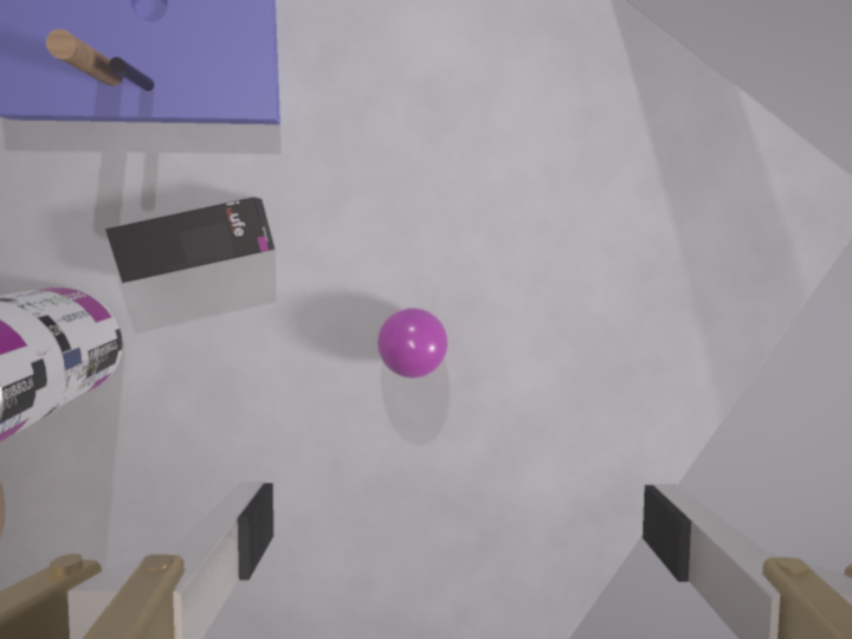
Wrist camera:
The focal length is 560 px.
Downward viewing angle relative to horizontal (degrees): 80
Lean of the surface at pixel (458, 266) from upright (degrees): 90
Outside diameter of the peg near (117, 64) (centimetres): 0.7
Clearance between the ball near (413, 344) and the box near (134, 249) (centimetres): 7.8
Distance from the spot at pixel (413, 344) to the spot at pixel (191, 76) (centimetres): 19.4
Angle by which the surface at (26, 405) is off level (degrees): 90
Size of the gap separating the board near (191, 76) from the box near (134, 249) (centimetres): 4.3
